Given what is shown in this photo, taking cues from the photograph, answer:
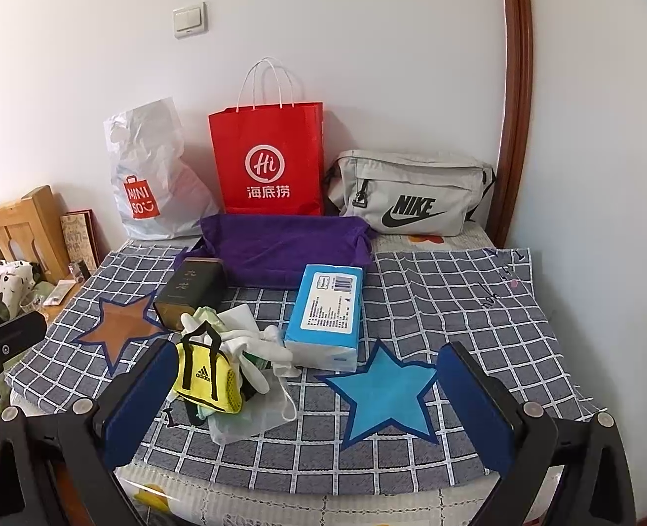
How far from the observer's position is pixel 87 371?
346mm

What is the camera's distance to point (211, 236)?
0.620 m

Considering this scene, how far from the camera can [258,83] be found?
24.28 inches

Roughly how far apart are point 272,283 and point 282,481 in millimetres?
324

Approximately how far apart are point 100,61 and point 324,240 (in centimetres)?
81.2

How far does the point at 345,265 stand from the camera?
57.1 cm

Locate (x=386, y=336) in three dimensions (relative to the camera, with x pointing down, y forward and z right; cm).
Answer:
(10.8, 43.2, 9.2)

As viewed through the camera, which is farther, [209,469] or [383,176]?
[383,176]

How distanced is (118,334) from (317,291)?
343 millimetres

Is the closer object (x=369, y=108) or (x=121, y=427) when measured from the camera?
(x=121, y=427)

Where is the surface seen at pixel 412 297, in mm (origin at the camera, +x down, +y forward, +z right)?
(57, 489, 148)

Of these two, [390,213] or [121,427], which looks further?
[390,213]

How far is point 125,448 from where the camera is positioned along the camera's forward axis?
59 mm

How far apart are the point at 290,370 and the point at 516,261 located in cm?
53.1

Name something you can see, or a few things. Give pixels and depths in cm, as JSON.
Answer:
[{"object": "dark tin", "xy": [194, 289], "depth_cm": 42.3}, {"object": "blue tissue pack", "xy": [327, 309], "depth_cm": 40.0}, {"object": "checked cloth", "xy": [450, 304], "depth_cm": 47.8}, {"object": "blue star", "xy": [386, 393], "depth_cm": 35.0}, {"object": "purple cloth", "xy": [283, 245], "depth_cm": 62.6}]

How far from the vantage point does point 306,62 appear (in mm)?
591

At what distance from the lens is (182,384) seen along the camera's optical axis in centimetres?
32.4

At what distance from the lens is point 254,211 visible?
0.680 meters
